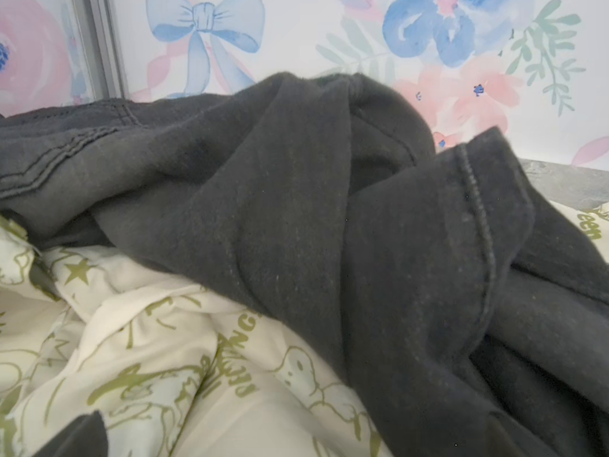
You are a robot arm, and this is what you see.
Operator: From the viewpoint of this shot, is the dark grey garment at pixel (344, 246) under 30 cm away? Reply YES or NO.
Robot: YES
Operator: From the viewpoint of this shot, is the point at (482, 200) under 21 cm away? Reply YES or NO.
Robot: YES
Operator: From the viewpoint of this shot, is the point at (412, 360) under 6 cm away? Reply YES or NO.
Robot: NO
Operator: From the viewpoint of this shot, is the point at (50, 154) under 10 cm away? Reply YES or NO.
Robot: NO
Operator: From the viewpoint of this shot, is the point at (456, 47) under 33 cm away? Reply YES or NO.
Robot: NO
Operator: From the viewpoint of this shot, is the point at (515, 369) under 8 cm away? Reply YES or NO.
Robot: NO
